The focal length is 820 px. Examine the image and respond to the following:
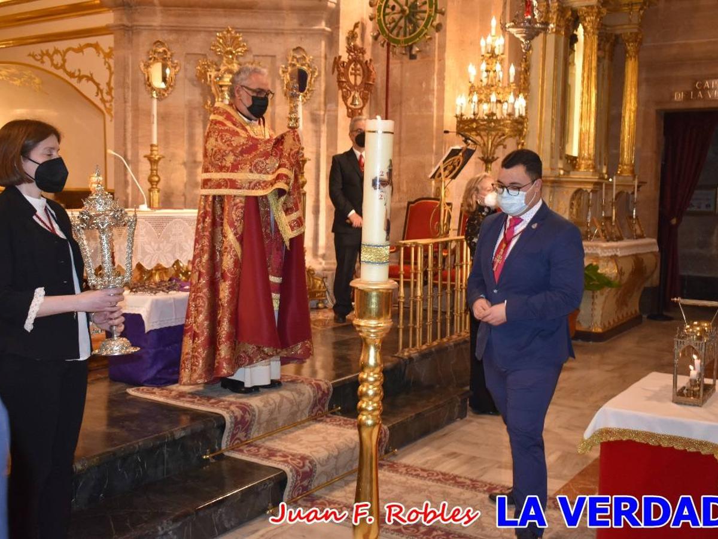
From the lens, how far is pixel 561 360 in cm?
343

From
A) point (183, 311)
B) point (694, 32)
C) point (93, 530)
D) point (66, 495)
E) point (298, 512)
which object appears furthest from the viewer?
point (694, 32)

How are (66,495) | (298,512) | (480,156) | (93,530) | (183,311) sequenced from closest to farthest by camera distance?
(66,495) → (93,530) → (298,512) → (183,311) → (480,156)

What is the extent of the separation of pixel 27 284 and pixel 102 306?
259 millimetres

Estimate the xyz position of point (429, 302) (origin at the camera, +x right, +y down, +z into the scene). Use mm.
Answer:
(501, 233, 5853)

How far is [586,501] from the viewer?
3597 millimetres

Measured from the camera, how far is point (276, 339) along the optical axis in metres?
4.49

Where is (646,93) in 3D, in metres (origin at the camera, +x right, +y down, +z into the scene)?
(3.84, -2.35, 10.98)

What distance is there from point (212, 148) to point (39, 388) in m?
2.28

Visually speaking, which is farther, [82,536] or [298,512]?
[298,512]

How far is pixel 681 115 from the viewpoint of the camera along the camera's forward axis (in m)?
11.2

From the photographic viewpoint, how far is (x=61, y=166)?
258 centimetres

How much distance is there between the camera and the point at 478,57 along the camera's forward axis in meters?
9.29

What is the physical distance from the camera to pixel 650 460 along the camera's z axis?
317 cm

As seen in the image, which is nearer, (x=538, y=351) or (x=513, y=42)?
(x=538, y=351)

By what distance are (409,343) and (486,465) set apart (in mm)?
1377

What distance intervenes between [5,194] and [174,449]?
1.80 meters

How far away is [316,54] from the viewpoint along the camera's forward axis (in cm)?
821

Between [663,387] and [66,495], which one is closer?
[66,495]

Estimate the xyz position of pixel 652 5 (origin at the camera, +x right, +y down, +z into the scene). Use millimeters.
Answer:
(3710, -3332, 10389)

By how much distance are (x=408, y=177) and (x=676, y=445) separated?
6.49 meters

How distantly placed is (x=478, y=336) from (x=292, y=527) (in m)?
1.23

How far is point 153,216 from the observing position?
5.54m
